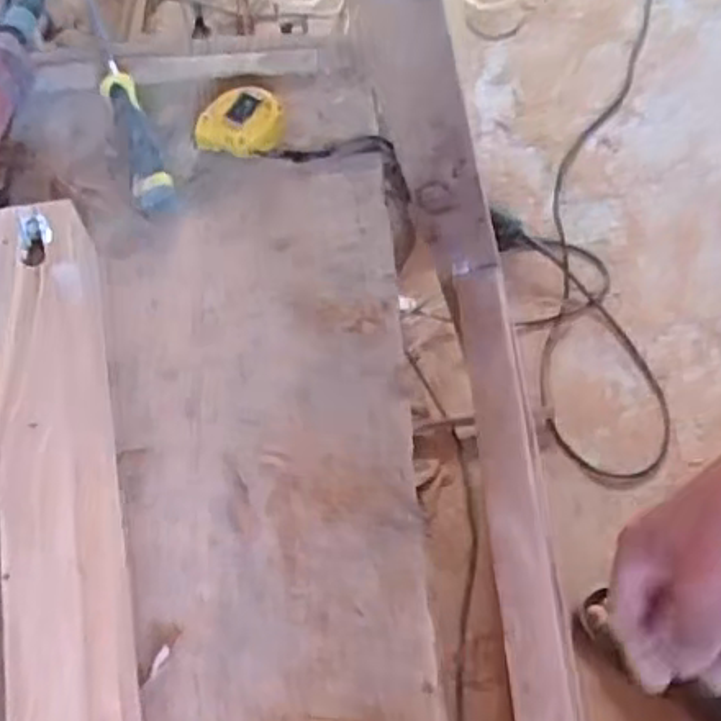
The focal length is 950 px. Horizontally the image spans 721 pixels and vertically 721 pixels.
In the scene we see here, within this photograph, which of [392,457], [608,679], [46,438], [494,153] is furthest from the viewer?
[494,153]

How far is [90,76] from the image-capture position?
0.788 m

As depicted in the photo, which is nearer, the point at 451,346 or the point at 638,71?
the point at 451,346

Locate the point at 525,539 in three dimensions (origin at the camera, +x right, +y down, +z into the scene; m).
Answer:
(0.137, 0.150, 0.796)

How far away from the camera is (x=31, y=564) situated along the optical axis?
1.736 feet

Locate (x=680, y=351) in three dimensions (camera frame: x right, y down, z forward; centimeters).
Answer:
(49.1, -1.3, 148.6)

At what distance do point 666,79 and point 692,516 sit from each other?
133.7 centimetres

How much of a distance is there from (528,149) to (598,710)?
0.895 metres

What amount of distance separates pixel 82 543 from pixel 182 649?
0.310 feet

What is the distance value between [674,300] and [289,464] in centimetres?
104.7

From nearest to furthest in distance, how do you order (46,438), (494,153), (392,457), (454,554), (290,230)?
(46,438) → (392,457) → (290,230) → (454,554) → (494,153)

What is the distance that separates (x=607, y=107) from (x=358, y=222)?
1053 mm

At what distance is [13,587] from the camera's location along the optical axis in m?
0.521

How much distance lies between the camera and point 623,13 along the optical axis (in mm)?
1716

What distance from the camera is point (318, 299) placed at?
70.3cm

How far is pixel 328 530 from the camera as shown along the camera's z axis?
2.025 ft

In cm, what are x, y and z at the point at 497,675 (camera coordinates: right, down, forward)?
(18.0, 41.8, 125.6)

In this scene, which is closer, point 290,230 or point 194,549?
point 194,549

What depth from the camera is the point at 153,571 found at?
1.989ft

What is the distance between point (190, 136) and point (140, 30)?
3.523 ft

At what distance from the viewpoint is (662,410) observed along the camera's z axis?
1438mm

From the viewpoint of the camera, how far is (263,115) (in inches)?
29.13

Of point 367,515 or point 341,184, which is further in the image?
point 341,184
